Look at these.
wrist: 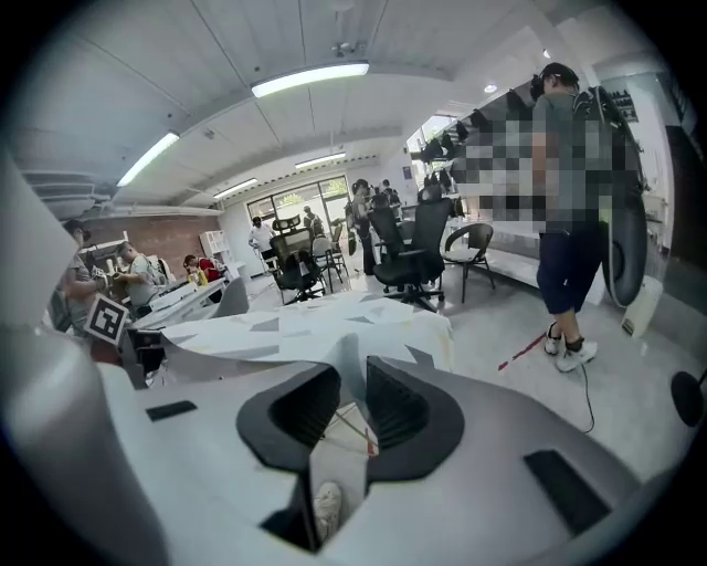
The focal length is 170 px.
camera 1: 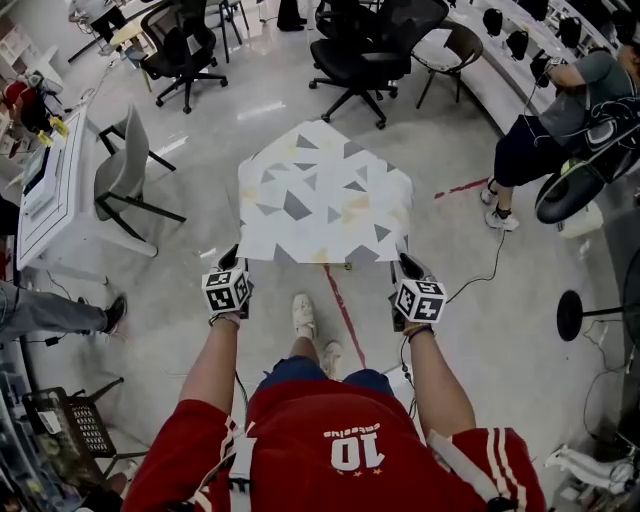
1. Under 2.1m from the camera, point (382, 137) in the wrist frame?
nope
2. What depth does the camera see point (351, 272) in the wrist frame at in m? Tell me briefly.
The depth is 3.19m.
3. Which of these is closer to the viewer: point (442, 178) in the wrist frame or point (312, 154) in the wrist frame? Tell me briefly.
Looks like point (442, 178) in the wrist frame.
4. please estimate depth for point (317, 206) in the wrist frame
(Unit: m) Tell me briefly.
I'd say 4.55m.
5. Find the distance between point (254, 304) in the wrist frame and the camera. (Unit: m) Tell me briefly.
2.84m from the camera.
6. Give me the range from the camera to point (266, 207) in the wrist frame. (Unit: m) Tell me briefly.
4.41m.
